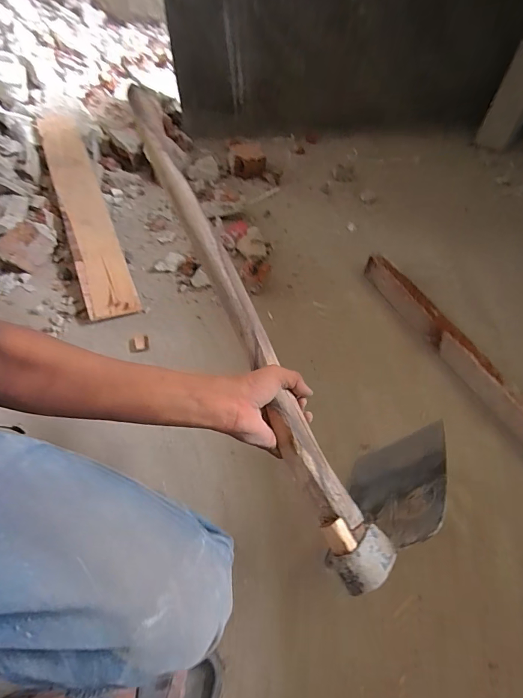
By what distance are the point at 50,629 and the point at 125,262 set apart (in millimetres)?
780

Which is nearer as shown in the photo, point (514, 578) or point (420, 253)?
point (514, 578)

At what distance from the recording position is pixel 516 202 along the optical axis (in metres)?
1.074

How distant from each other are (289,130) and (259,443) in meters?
1.164

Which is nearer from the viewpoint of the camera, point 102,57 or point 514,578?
point 514,578

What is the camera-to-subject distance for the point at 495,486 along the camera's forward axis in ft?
1.908

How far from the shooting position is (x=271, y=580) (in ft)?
1.658

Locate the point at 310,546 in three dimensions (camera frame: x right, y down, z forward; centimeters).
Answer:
(7.3, 29.0, 52.3)

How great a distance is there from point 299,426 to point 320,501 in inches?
3.30

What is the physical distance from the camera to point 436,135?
50.16 inches

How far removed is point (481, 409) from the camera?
0.662 m

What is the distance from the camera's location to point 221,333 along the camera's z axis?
816mm

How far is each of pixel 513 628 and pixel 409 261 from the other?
779mm

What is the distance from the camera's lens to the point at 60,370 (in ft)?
1.231

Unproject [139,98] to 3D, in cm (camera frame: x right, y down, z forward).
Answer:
(-16.4, -34.0, 59.0)

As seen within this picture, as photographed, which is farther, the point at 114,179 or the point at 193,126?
the point at 193,126

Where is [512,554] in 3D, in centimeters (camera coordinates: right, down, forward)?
(37.7, 31.0, 51.2)

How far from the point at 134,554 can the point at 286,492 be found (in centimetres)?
34.9

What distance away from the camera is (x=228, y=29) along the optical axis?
1.076m

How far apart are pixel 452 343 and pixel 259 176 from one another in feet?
2.443

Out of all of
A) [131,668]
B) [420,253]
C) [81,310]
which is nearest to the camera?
[131,668]

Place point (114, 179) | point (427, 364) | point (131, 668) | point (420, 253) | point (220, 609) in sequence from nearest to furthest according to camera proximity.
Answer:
point (131, 668)
point (220, 609)
point (427, 364)
point (420, 253)
point (114, 179)

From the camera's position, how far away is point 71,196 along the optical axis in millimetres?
1026
